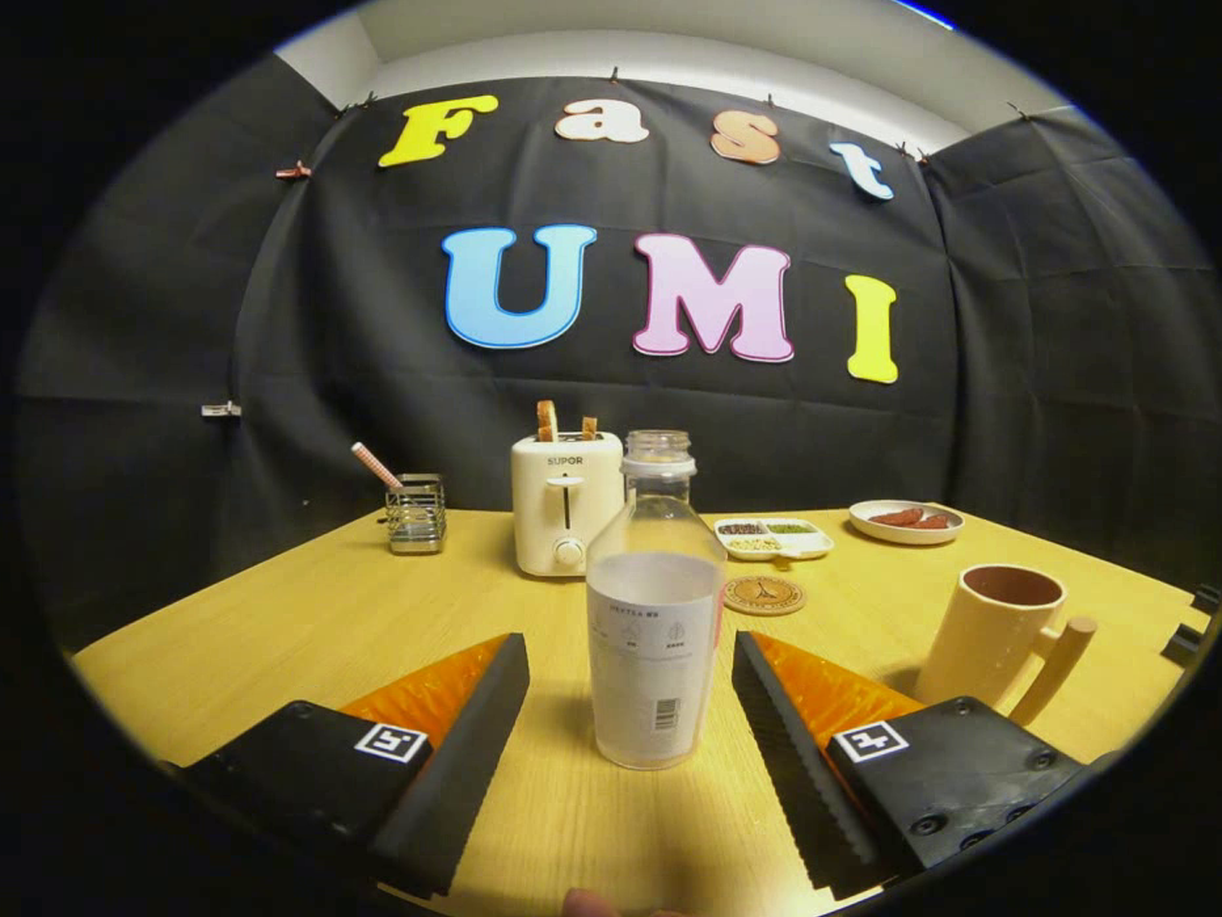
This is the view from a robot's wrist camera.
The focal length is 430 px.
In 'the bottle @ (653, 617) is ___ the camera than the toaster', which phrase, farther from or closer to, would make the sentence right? closer to
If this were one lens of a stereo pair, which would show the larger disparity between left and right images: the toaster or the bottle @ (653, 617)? the bottle
